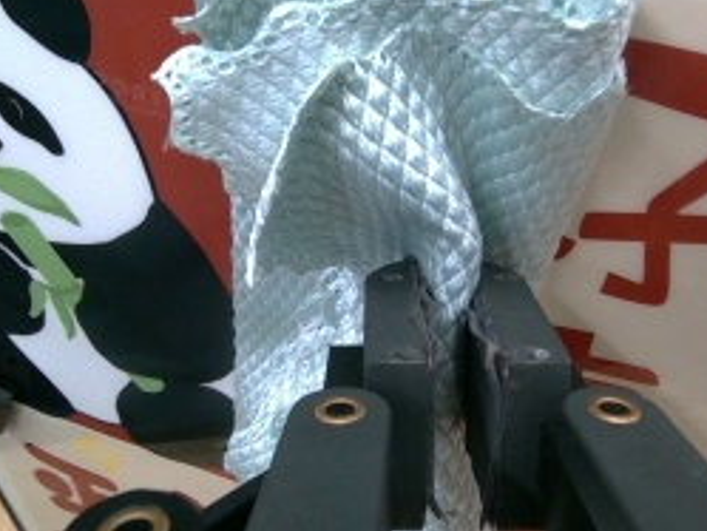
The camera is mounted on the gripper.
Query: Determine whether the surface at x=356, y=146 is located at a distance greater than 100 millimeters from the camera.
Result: no
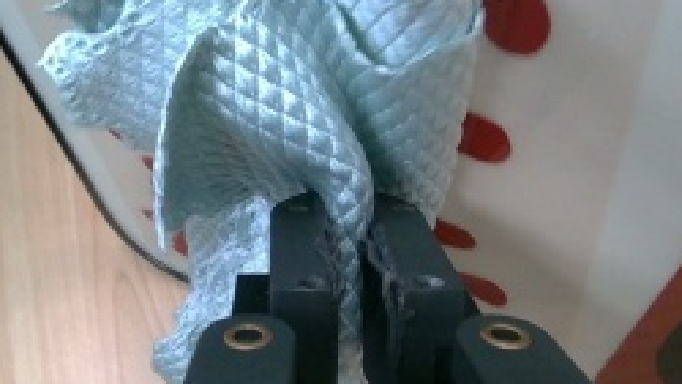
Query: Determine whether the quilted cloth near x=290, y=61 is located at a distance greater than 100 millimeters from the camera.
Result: no
